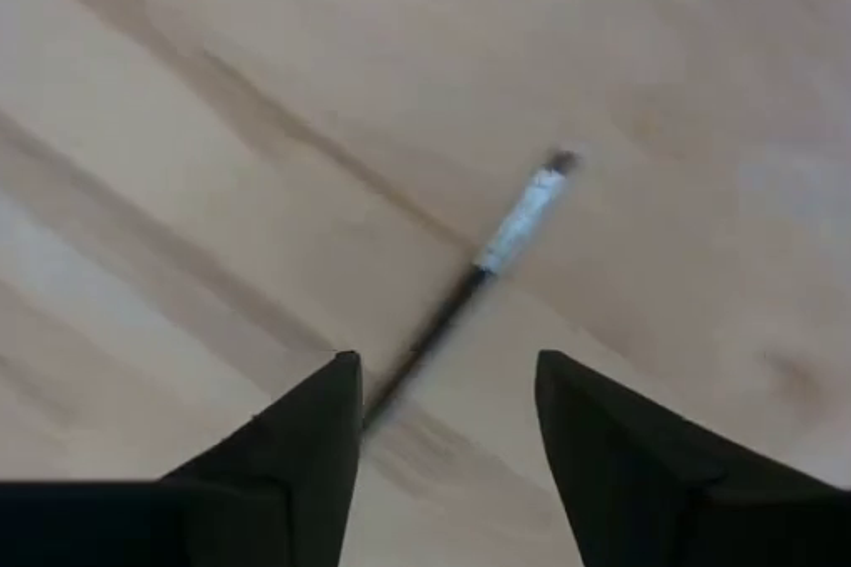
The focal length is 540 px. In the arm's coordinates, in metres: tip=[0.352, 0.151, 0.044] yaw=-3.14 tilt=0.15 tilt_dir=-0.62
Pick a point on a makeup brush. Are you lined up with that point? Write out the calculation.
Makeup brush: at (475, 286)
Where the gripper would land: (451, 302)
Error right in the image ≈ 0.007 m
Error up in the image ≈ 0.005 m
Image right, in the arm's axes = (cos(yaw), sin(yaw)) = (cos(-3.14), sin(-3.14)) = (-1.000, -0.002)
Image up, in the arm's axes = (-sin(yaw), cos(yaw)) = (0.002, -1.000)
Move = error right × image right + error up × image up = 0.007 × (-1.000, -0.002) + 0.005 × (0.002, -1.000) = (-0.007, -0.005) m
Target = tip + move = (0.352, 0.151) + (-0.007, -0.005) = (0.345, 0.146) m
Length of the move = √((-0.007)² + (-0.005)²) = 0.009 m
Lined up (within 0.02 m)? 0.009 < 0.02, so yes
